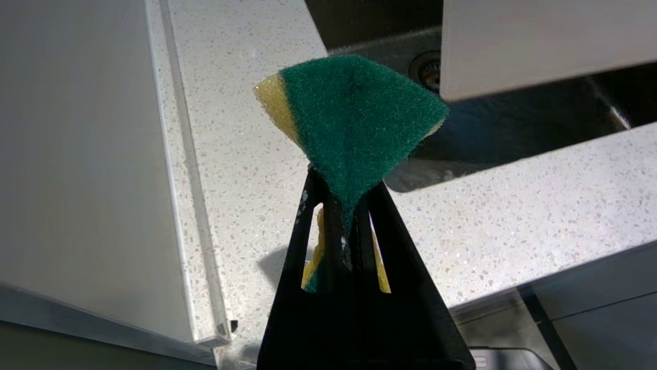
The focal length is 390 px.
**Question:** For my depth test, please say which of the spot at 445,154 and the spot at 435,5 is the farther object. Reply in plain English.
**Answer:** The spot at 435,5 is deeper.

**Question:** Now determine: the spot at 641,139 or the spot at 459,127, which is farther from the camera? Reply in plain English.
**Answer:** I think the spot at 459,127.

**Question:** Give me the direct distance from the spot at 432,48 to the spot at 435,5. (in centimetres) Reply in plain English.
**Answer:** About 7.4 cm, straight-line.

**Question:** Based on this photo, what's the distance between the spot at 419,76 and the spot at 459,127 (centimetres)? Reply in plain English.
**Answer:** They're about 12.8 cm apart.

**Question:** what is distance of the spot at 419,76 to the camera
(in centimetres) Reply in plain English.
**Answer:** 70.7 cm from the camera.

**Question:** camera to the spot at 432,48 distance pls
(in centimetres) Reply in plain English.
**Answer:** The depth is 73.1 cm.

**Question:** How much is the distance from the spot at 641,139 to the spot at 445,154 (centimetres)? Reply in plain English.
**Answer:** About 27.1 cm apart.

